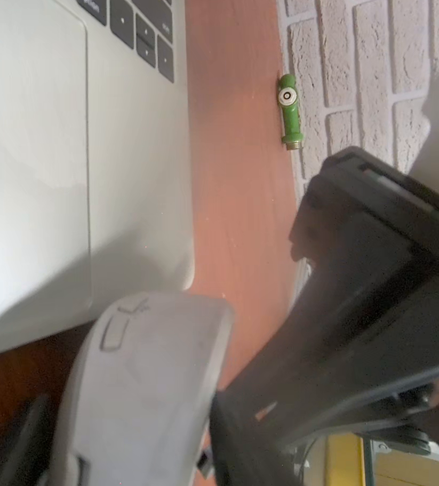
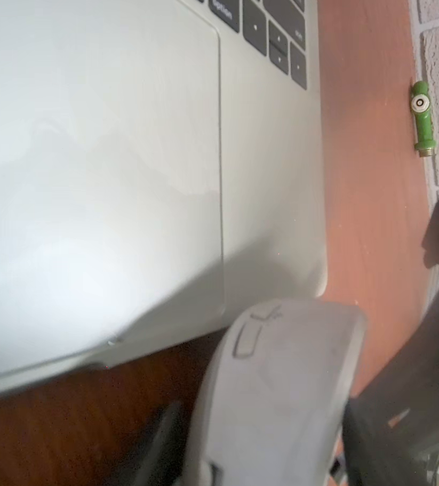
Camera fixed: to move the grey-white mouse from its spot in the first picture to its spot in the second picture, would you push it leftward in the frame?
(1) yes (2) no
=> (2)
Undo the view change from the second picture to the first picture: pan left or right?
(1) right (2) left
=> (2)
